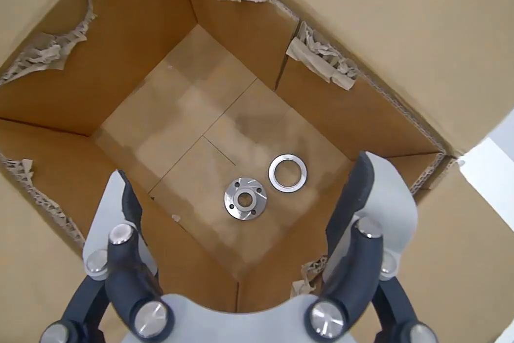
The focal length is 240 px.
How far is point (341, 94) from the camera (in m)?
0.207
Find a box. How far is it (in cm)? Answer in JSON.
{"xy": [171, 82], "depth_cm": 33.2}
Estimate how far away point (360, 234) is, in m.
0.074
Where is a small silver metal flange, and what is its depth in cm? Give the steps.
Location: (245, 195)
Opposite edges: (240, 219), (250, 178)
Size in the image = sqrt((250 - 240)**2 + (219 - 178)**2) = 42 px
Actual size ~ 5.5 cm
Depth = focal length * actual size / size in the image = 240 * 5.5 / 42 = 31.4 cm
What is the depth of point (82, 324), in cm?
7.2
